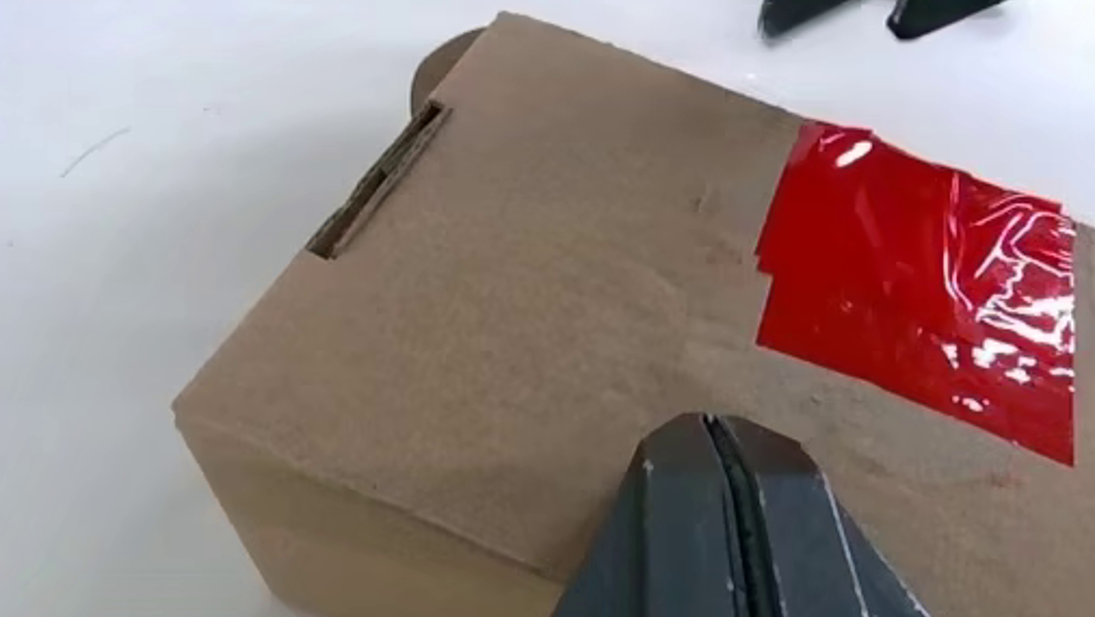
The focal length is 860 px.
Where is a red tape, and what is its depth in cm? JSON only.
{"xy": [920, 276], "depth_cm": 12.5}
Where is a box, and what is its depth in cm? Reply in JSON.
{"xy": [535, 286], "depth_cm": 11.1}
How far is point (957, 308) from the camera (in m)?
0.123
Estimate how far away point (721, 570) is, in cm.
6.5
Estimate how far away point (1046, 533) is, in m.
0.103
